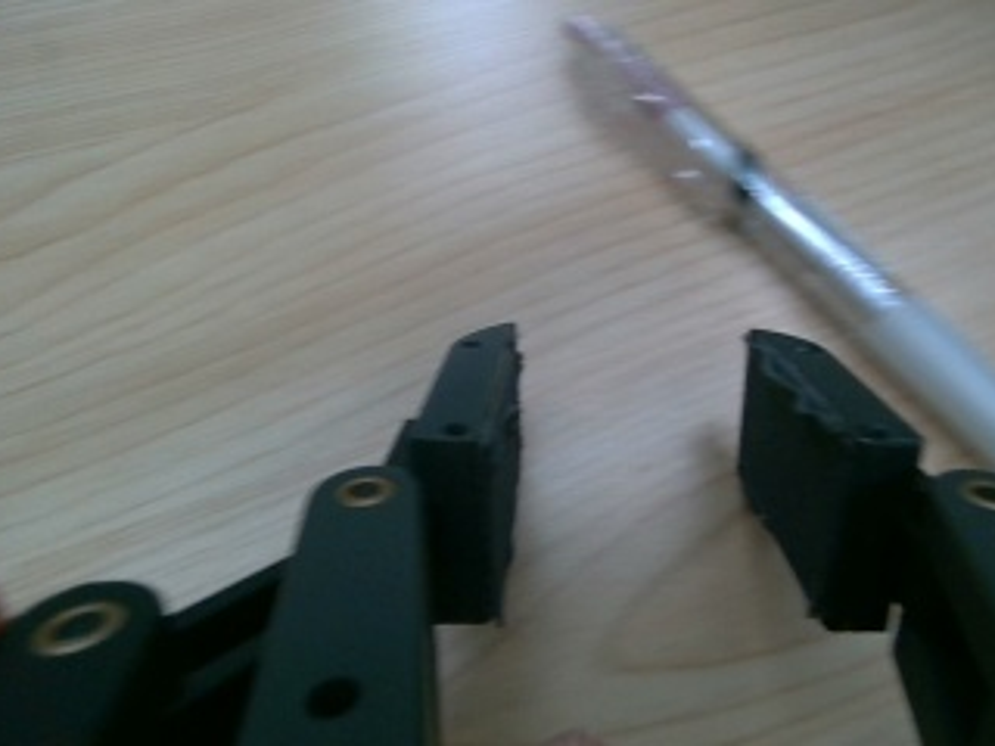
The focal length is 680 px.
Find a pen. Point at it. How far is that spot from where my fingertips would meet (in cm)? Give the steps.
Where the fingertips would meet: pixel (626, 385), depth ≈ 11.2 cm
Pen: pixel (713, 169), depth ≈ 13.1 cm
Forward = object depth - fingertip depth = 13.1 - 11.2 = 1.9 cm
Right of the fingertips ≈ 1.9 cm
Down from the fingertips ≈ -4.2 cm
Total distance = sqrt(forward^2 + right^2 + down^2) = sqrt(1.9^2 + 1.9^2 + (-4.2)^2) = 5.0 cm
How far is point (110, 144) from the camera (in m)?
0.141
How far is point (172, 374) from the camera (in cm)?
11.7
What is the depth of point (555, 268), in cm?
12.9
